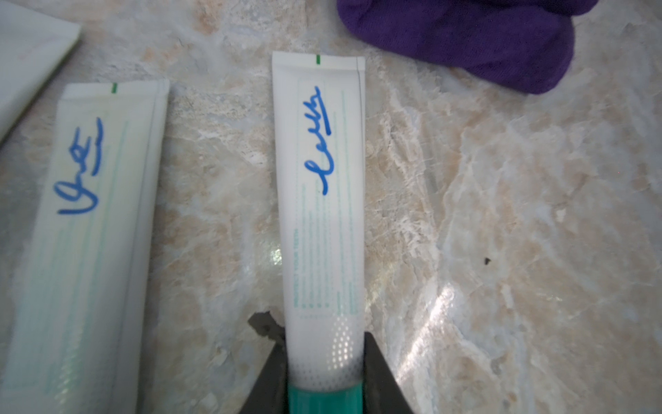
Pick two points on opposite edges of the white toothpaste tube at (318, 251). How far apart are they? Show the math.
Physical span ~ 14.2 cm
Edge pixels: (318, 55), (319, 391)
Span in the image = sqrt((319 - 318)**2 + (391 - 55)**2) = 336 px
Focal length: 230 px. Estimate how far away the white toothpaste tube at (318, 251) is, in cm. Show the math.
Distance = focal length * physical span / span in the image = 230 * 14.2 / 336 = 9.7 cm
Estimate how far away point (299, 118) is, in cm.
11.3
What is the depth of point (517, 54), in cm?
12.7
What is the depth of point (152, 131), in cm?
10.4
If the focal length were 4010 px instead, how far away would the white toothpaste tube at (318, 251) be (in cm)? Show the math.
Distance = focal length * physical span / span in the image = 4010 * 14.2 / 336 = 169.5 cm
